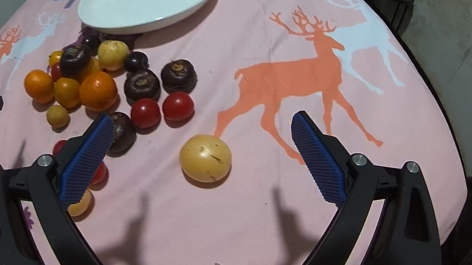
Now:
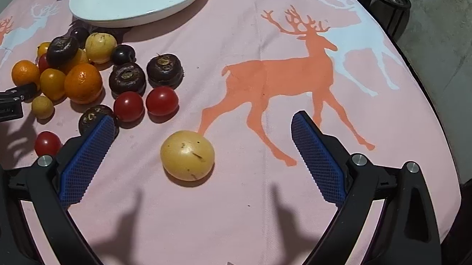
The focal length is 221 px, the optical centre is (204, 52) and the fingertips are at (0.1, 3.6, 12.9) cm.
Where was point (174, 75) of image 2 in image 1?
[188, 80]
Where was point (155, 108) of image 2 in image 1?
[172, 114]
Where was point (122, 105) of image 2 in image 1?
[139, 111]
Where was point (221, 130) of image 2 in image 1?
[236, 132]
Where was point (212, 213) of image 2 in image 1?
[231, 212]
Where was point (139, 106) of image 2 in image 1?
[155, 111]
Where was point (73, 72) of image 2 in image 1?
[88, 80]
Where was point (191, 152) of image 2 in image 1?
[210, 155]
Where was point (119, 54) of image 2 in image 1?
[132, 61]
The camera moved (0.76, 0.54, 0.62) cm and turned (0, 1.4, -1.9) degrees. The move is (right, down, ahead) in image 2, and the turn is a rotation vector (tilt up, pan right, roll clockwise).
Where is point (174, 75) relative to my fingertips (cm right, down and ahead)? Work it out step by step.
Match in image 1: (188, 80)
Lens distortion: small
Without the rotation = (188, 80) rotated by (0, -1.4, 1.9) degrees = (182, 79)
Parallax in x = 182 - 174 = 8 px, too small to triangulate
Depth by eye ≈ 22.8 cm
Right of the camera = (x - centre x) × depth / focal length = (174 - 204) × 22.8 / 221 = -3.1 cm
Down from the camera = (y - centre y) × depth / focal length = (75 - 52) × 22.8 / 221 = 2.4 cm
Offset = (right, down, depth) - fingertips = (-3.1, 2.4, 22.8) - (0.1, 3.6, 12.9) = (-3.2, -1.2, 9.9) cm
Between the fingers? no
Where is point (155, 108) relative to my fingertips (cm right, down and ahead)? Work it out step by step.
Match in image 1: (172, 114)
Lens distortion: small
Without the rotation = (172, 114) rotated by (0, -1.4, 1.9) degrees = (164, 113)
Parallax in x = 164 - 155 = 9 px, too small to triangulate
Depth by eye ≈ 19.8 cm
Right of the camera ≈ -4.6 cm
Down from the camera ≈ 5.3 cm
Offset = (right, down, depth) - fingertips = (-4.6, 5.3, 19.8) - (0.1, 3.6, 12.9) = (-4.7, 1.7, 6.9) cm
Between the fingers? no
